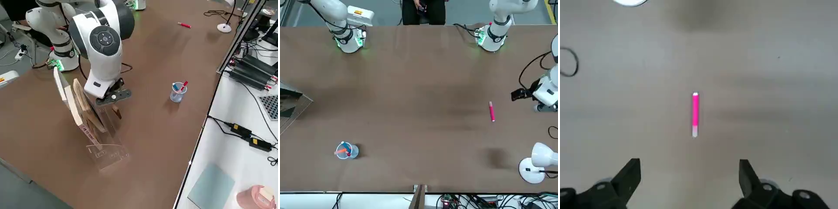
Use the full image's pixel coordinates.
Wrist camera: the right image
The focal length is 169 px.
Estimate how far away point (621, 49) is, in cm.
46.0
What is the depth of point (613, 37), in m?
0.452
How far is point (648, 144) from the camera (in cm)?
52.6
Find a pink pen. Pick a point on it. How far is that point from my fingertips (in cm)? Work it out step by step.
Where the fingertips would meet: pixel (690, 161), depth ~ 15.6 cm
Pink pen: pixel (695, 114), depth ~ 49.1 cm
Ahead = object depth - fingertip depth = 49.1 - 15.6 = 33.5 cm
Right of the fingertips ~ -0.5 cm
Down from the fingertips ~ -2.8 cm
Straight-line distance = sqrt(ahead**2 + right**2 + down**2) = sqrt(33.5**2 + (-0.5)**2 + (-2.8)**2) = 33.6 cm
